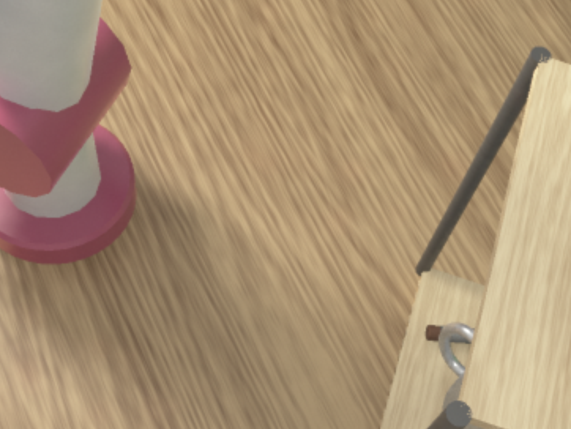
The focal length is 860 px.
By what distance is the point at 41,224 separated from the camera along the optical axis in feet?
2.47

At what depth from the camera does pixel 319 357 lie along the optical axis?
0.76 meters

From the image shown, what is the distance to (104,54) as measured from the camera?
660 millimetres

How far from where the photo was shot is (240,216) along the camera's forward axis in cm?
81.7

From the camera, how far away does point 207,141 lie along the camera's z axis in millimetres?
854

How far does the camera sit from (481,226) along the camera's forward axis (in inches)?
33.00

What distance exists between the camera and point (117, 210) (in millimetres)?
768

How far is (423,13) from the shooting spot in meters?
0.96

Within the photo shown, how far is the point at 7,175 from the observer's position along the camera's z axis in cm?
66.6
